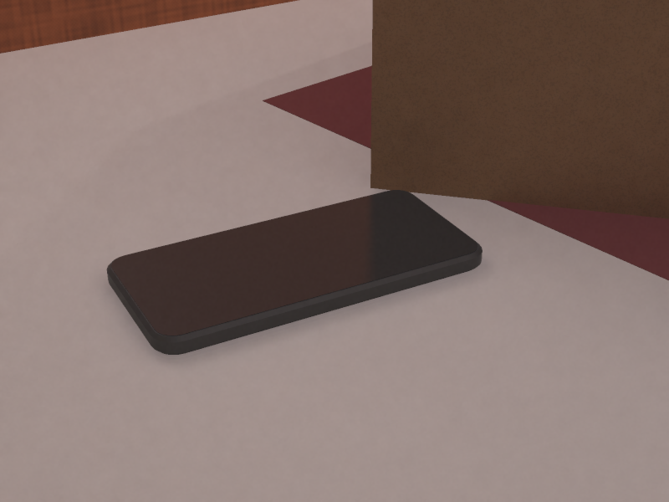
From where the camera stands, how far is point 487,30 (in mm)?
469

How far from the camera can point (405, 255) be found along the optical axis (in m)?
0.446

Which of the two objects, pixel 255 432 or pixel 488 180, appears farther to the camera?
pixel 488 180

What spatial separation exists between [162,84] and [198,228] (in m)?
0.187

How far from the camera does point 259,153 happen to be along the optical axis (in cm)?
55.6

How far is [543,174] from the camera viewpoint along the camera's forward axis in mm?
495

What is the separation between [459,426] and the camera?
363mm

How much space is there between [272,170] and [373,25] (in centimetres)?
9.6

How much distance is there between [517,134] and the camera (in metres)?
0.489

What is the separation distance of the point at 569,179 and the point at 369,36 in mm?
265

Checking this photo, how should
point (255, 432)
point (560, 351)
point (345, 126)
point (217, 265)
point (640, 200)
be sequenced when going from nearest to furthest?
point (255, 432) → point (560, 351) → point (217, 265) → point (640, 200) → point (345, 126)

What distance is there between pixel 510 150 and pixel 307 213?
9.8cm

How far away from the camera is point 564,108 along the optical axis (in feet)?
1.566

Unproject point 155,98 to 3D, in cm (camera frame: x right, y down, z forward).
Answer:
(-10.3, -8.8, 62.4)

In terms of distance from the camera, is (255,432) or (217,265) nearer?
(255,432)

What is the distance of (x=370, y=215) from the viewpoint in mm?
478

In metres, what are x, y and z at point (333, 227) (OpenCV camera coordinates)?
(-0.001, -0.010, 0.468)
